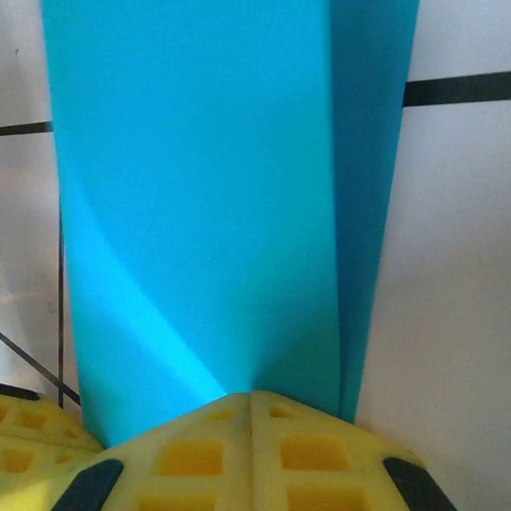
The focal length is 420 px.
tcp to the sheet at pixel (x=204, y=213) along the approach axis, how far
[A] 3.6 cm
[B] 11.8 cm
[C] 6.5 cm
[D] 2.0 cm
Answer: [D]
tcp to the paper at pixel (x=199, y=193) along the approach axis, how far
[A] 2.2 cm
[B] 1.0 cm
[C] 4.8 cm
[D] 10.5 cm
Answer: [A]
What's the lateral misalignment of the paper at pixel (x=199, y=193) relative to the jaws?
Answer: 1.1 cm to the left
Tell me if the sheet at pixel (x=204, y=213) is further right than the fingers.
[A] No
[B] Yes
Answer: [A]
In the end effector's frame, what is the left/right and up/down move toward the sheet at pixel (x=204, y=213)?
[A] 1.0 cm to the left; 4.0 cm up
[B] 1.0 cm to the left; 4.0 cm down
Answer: [A]
